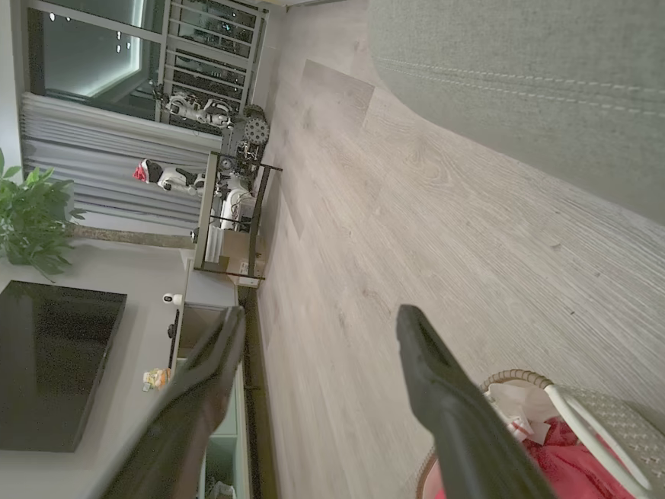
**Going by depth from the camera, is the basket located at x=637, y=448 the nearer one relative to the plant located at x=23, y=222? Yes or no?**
Yes.

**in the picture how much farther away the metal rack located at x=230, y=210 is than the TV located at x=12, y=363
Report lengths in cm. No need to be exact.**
118

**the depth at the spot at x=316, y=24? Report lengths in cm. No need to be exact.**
215

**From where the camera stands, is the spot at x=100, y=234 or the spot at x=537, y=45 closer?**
spot at x=537, y=45

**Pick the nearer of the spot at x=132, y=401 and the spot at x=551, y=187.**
spot at x=551, y=187

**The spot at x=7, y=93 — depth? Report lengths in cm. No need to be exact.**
315

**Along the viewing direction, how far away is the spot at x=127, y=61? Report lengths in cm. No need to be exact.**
348

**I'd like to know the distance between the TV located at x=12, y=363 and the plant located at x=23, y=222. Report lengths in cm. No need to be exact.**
151

